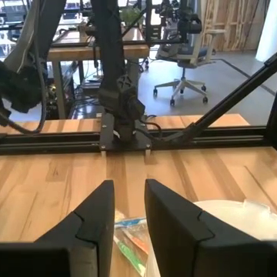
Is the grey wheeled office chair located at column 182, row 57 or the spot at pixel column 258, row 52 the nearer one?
The closer one is the grey wheeled office chair located at column 182, row 57.
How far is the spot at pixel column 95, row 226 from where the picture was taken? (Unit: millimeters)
63 mm.
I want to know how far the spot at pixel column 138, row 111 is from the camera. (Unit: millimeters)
About 582 mm from the camera.
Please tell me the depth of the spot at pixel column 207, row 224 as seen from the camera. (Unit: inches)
Somewhere near 2.7 in.
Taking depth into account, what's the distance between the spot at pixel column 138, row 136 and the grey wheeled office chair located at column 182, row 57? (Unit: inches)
About 87.2 in.
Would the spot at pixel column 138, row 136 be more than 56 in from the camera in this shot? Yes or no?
No
